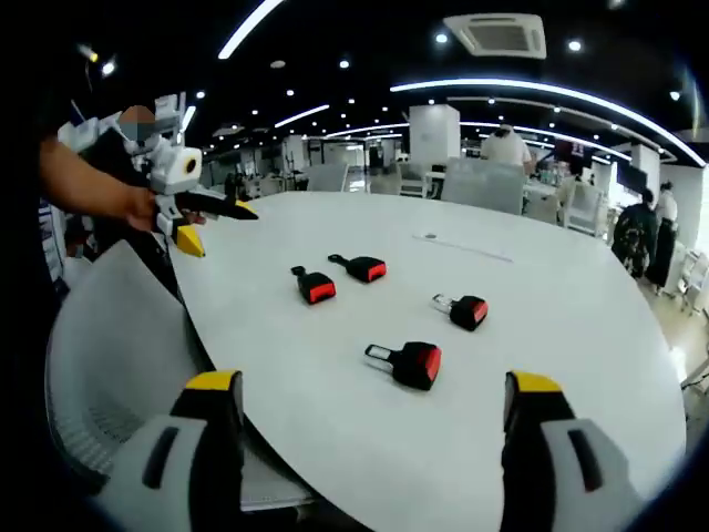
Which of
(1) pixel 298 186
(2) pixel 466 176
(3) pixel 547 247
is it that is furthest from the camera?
(1) pixel 298 186

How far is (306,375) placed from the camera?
0.801 feet

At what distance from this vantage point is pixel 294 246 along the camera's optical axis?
62.4 centimetres

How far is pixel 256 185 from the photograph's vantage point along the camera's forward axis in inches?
217.72

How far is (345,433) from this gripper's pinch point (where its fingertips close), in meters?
0.106

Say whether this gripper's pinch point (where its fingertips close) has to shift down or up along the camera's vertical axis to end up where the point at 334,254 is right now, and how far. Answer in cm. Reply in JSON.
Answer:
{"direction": "up", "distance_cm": 10.1}

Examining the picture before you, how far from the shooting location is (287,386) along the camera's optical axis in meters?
0.229

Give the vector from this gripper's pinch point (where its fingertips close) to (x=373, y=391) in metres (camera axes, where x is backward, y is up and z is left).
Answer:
(-0.097, -0.066, -0.007)

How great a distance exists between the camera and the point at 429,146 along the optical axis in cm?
451.2

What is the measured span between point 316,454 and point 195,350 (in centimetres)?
26.0

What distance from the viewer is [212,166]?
515.5 centimetres

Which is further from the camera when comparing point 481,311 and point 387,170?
point 387,170

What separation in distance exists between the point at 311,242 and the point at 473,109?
20.270 ft

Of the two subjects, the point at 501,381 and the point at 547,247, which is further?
the point at 547,247

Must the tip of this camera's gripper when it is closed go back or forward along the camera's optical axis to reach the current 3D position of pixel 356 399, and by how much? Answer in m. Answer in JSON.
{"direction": "forward", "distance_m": 0.088}

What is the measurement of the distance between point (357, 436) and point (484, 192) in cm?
116.8

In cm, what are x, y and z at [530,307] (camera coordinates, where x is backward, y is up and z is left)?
(-32.1, -6.4, -28.6)

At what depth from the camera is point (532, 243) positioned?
0.584m

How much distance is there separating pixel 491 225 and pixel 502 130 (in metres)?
2.061

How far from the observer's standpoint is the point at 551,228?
0.733 m

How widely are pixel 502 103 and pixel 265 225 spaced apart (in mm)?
5802

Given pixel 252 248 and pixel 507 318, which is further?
pixel 252 248

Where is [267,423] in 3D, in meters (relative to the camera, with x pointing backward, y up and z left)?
(-0.183, -0.154, 0.096)

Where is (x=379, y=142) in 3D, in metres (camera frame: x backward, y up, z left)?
(-5.599, 3.446, -0.442)

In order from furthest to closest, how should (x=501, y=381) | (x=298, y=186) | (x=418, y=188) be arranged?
(x=298, y=186)
(x=418, y=188)
(x=501, y=381)

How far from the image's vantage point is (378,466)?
0.146 metres

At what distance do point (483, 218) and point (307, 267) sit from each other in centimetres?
72.0
